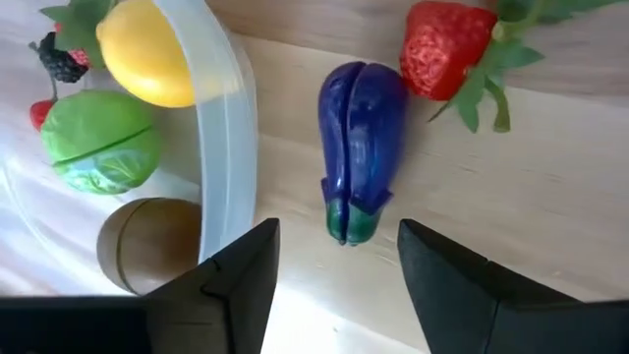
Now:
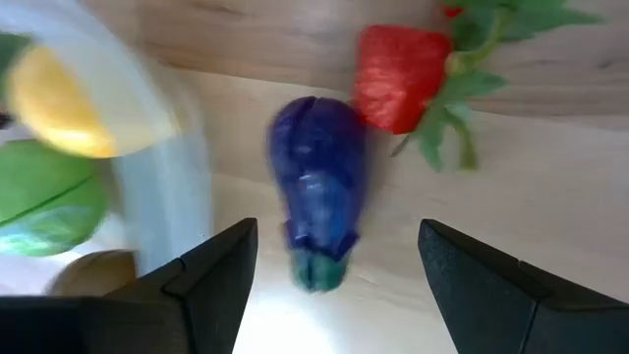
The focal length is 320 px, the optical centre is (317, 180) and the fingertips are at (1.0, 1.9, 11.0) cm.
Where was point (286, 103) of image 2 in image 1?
[336, 67]
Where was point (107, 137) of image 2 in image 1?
[178, 87]
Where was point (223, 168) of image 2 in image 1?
[268, 129]
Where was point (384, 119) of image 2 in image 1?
[429, 82]
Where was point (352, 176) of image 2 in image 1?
[391, 137]
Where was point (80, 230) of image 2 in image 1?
[136, 174]
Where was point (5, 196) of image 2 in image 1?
[81, 134]
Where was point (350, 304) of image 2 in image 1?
[373, 262]
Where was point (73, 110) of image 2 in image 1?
[153, 59]
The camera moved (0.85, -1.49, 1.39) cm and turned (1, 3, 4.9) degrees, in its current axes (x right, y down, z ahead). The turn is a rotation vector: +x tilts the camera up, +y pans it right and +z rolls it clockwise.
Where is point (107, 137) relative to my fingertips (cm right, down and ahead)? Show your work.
Match in image 1: (178, 87)
Lens distortion: small
Corrected for the turn = (178, 87) rotated by (-1, -3, -4.9) degrees = (151, 104)
Disparity in x = 151 - 107 = 44 px
Pixels from centre = 151 - 317 = -166 px
Depth = (focal length * move right - pixels from centre * move ahead) / disparity = (320 * 0.85 - (-166) * 1.39) / 44 = (272 - (-230.74)) / 44 = 502.74 / 44 = 11.4 cm
Right of the camera = (x - centre x) * depth / focal length = (107 - 317) * 11.4 / 320 = -7.5 cm
Down from the camera = (y - centre y) * depth / focal length = (137 - 180) * 11.4 / 320 = -1.5 cm
Offset = (right, down, depth) - fingertips = (-7.5, -1.5, 11.4) - (1.0, 1.9, 11.0) = (-8.5, -3.4, 0.4) cm
Between the fingers? no
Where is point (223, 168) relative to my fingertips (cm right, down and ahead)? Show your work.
Match in image 1: (268, 129)
Lens distortion: small
Corrected for the turn = (268, 129) rotated by (-1, -3, -4.9) degrees = (247, 139)
Disparity in y = 139 - 168 = -29 px
Pixels from centre = 139 - 180 = -41 px
Depth = (focal length * move down - pixels from centre * move ahead) / disparity = (320 * (-1.49) - (-41) * 1.39) / (-29) = (-476.8 - (-56.99)) / (-29) = -419.81 / (-29) = 14.5 cm
Right of the camera = (x - centre x) * depth / focal length = (223 - 317) * 14.5 / 320 = -4.3 cm
Down from the camera = (y - centre y) * depth / focal length = (168 - 180) * 14.5 / 320 = -0.5 cm
Offset = (right, down, depth) - fingertips = (-4.3, -0.5, 14.5) - (1.0, 1.9, 11.0) = (-5.3, -2.4, 3.5) cm
Between the fingers? no
